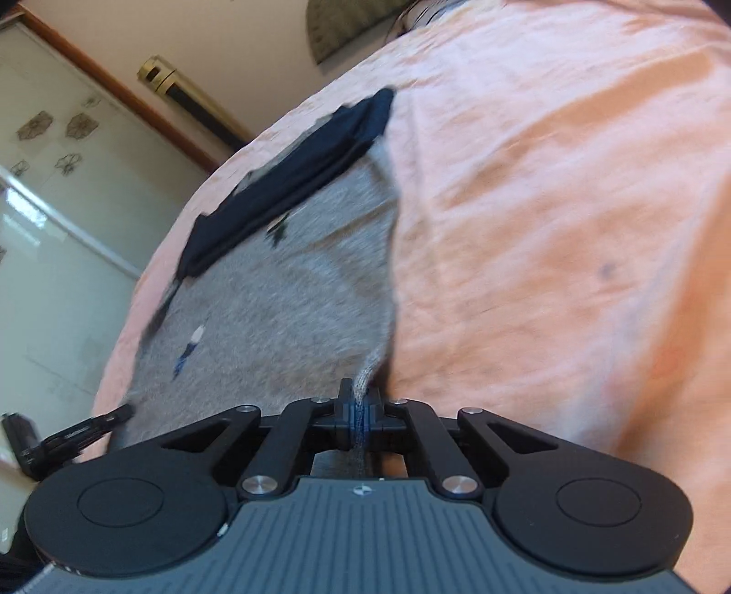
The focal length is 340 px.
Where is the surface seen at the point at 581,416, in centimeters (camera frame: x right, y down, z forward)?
(7.0, 3.5, 8.7)

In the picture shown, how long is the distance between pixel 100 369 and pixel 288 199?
87.7 cm

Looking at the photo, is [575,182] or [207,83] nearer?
[575,182]

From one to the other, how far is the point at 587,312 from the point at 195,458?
12.6 centimetres

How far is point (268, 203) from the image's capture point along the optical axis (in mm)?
352

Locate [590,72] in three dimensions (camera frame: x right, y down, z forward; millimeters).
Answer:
(158, -160, 151)

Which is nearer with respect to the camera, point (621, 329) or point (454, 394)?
point (621, 329)

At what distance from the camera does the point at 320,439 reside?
8.9 centimetres

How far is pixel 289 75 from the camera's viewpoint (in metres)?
1.13

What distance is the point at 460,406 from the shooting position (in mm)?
119

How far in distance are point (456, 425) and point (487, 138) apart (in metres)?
0.18

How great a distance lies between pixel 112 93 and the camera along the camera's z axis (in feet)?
3.39

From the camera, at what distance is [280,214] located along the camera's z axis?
1.095 ft

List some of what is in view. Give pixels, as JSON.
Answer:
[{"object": "glass door", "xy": [50, 192]}]

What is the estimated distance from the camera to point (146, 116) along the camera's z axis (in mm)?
1187

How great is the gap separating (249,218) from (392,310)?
0.27 metres

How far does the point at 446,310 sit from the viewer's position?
0.479ft
